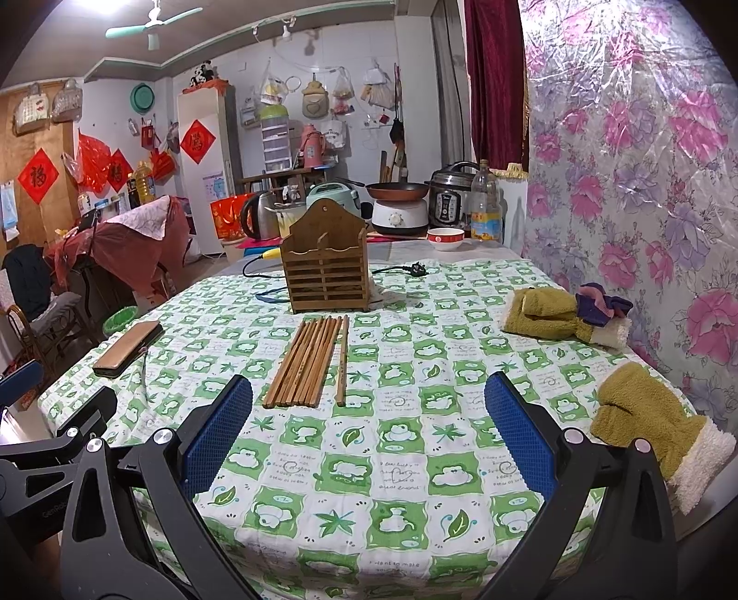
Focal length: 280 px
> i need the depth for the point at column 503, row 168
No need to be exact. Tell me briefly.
Approximately 37 inches.
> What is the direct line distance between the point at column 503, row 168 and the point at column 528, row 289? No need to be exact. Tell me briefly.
Estimated: 30 inches.
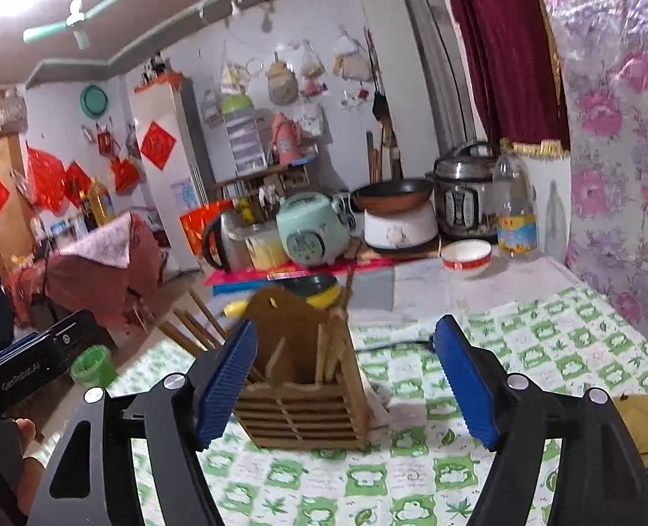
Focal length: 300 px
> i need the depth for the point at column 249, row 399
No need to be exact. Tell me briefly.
Approximately 12 inches.
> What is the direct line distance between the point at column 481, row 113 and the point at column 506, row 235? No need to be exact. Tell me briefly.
Estimated: 20 inches.
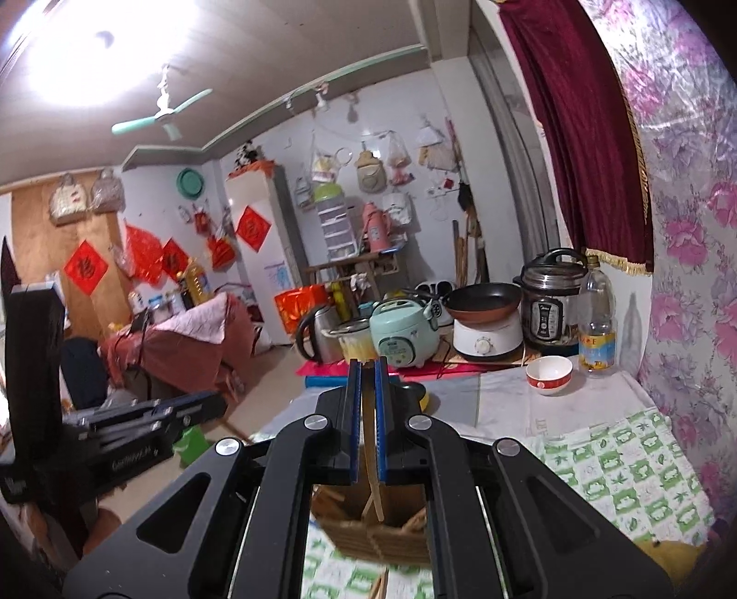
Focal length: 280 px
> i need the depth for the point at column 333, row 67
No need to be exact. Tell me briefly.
Approximately 64 inches.
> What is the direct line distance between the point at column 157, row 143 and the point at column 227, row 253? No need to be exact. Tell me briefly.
Estimated: 56 inches.
